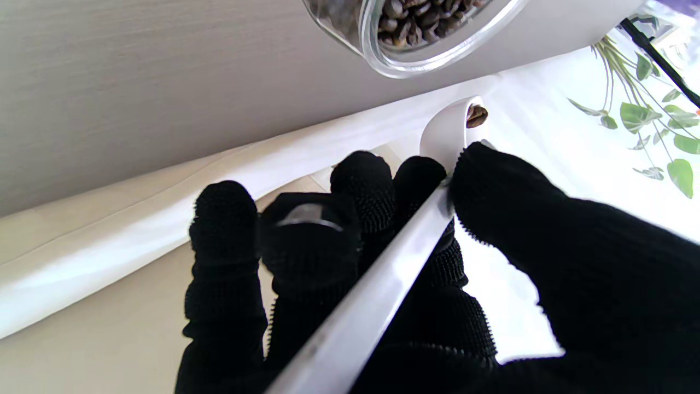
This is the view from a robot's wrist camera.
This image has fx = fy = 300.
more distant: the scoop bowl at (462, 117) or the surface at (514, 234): scoop bowl at (462, 117)
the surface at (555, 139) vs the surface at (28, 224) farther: surface at (555, 139)
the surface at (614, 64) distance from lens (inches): 26.2
